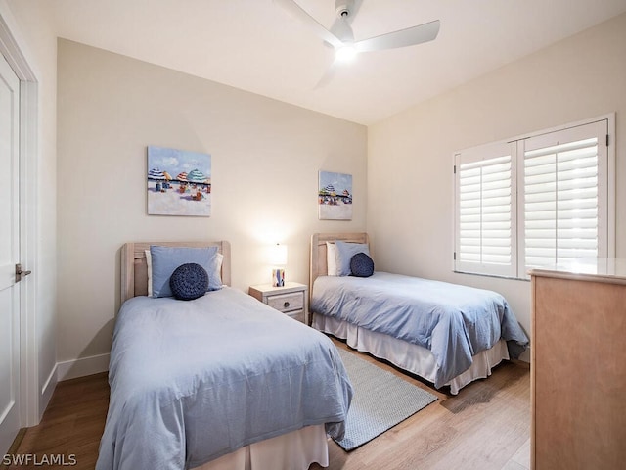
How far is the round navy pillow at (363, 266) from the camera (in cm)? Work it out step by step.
Edge pixels: (362, 252), (362, 277)
Actual size ≈ 29.9 cm
Apparent size = 277 - 252 = 25 px
Focal length ≈ 290 px
Distance = focal length × actual size / apparent size = 290 × 29.9 / 25 = 346.8 cm
